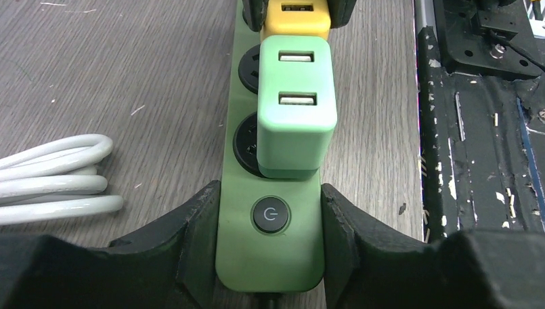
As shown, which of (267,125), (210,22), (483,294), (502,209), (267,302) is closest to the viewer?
(483,294)

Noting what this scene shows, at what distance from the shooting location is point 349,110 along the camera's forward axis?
7.46 inches

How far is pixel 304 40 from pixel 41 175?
120 millimetres

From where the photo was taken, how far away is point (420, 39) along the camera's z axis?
225mm

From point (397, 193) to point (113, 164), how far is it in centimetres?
16.1

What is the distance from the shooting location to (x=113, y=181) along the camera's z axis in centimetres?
15.7

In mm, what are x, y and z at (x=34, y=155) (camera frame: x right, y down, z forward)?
(-122, 1, 149)

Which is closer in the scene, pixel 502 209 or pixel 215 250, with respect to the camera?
pixel 215 250

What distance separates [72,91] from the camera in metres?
0.179

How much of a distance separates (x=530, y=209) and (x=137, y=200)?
0.222m

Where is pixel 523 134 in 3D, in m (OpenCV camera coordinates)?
(0.165, -0.013, 0.189)

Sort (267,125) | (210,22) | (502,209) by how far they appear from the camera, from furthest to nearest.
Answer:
(210,22) > (502,209) > (267,125)

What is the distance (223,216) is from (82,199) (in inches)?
2.34

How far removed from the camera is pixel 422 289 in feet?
0.167

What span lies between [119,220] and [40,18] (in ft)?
0.527

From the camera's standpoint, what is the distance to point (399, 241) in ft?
0.242

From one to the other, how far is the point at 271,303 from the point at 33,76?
195 millimetres

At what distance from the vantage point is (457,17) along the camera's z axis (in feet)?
0.736

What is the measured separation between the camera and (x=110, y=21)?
20.5cm

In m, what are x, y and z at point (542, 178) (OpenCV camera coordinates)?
(0.165, 0.015, 0.176)

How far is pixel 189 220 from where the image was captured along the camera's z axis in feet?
0.310

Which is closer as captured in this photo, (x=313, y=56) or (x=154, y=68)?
(x=313, y=56)

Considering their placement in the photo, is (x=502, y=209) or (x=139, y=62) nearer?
(x=502, y=209)
